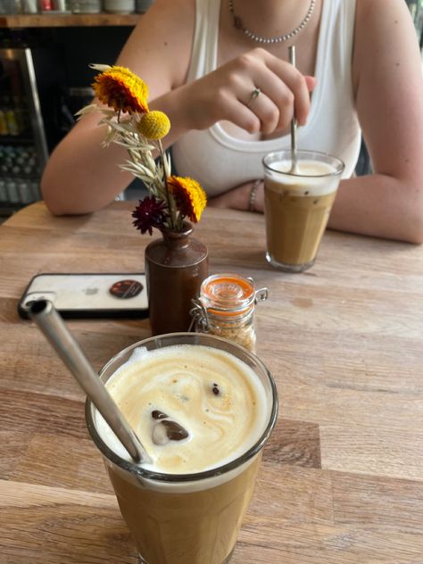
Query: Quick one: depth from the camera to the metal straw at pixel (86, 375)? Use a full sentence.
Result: The distance between the lens and the metal straw at pixel (86, 375) is 35.9 cm.
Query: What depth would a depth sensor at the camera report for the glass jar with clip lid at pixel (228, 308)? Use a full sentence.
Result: Seen from the camera, the glass jar with clip lid at pixel (228, 308) lies at a depth of 51.6 cm.
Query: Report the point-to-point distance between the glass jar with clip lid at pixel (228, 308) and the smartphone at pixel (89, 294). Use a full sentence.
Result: The glass jar with clip lid at pixel (228, 308) and the smartphone at pixel (89, 294) sit about 17.3 cm from each other.
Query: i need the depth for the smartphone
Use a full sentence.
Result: The smartphone is at a depth of 63.4 cm.
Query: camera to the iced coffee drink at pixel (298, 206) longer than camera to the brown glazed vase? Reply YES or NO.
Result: YES.
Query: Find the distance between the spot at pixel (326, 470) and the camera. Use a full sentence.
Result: From the lens, the spot at pixel (326, 470) is about 48.3 cm away.
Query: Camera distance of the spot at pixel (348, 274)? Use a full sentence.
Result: The spot at pixel (348, 274) lies at roughly 69.3 cm from the camera.
